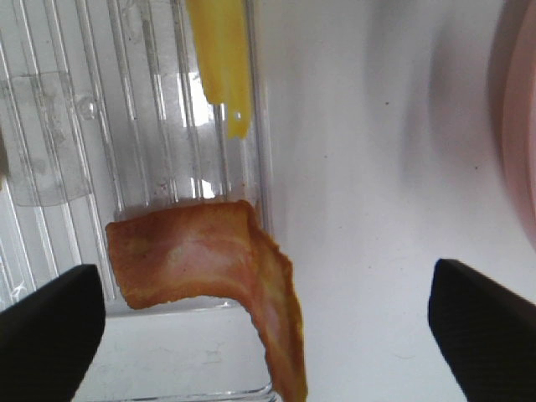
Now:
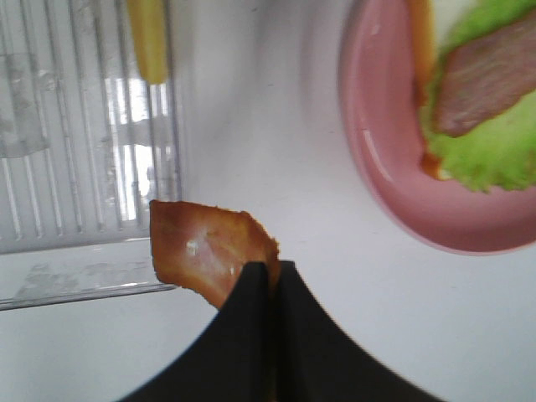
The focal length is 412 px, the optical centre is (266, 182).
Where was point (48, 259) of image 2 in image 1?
hidden
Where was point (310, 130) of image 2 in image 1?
[446, 162]
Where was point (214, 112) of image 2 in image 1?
[308, 141]
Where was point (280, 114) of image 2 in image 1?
[403, 140]
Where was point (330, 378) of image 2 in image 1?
on the gripper
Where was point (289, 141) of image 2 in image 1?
[413, 177]
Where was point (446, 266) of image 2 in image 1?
out of view
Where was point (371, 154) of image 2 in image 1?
out of view
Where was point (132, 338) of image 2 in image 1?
out of view
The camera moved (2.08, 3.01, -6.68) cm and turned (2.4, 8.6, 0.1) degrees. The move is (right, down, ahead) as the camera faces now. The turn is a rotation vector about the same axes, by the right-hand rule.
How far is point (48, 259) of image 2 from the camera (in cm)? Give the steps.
Match in image 1: hidden, so can't triangulate
Depth ≈ 24.1 cm
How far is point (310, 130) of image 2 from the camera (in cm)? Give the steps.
Match in image 1: (446, 162)
Lens distortion: small
Without the rotation = (446, 162) rotated by (-2.4, -8.6, -0.1) degrees = (376, 180)
Disparity in x = 376 − 310 = 66 px
Pixels from centre = 376 − 266 = 110 px
Depth = (focal length × move right − pixels from centre × move ahead) ÷ disparity = (412 × 2.08 − 110 × (-6.68)) ÷ 66 = (856.96 − (-734.8)) ÷ 66 = 1591.76 ÷ 66 = 24.1 cm
